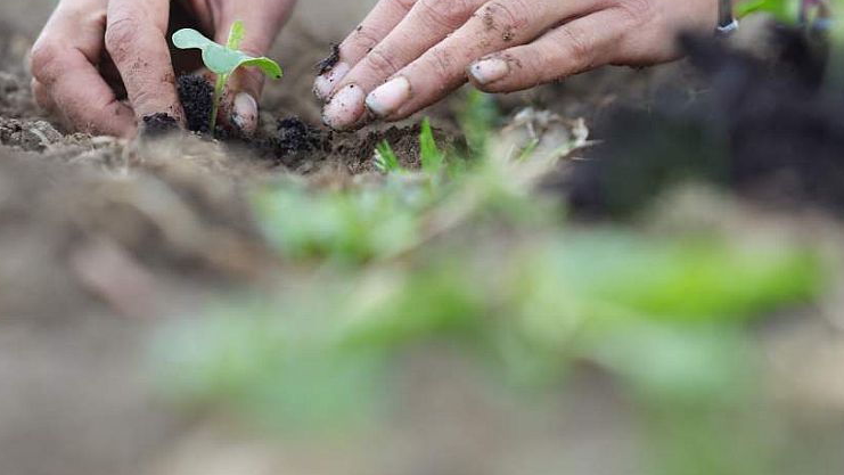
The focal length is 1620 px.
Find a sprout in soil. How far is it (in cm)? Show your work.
Position in the image: (223, 60)
Opposite edges: (175, 31), (283, 76)
Apparent size = √((283 - 175)² + (76 - 31)²) = 117 px
Real size ≈ 4.1 cm
Distance = focal length × real size / apparent size = 1620 × 4.1 / 117 = 56.8 cm
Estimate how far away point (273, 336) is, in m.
0.367
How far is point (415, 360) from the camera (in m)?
0.378
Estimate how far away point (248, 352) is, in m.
0.365
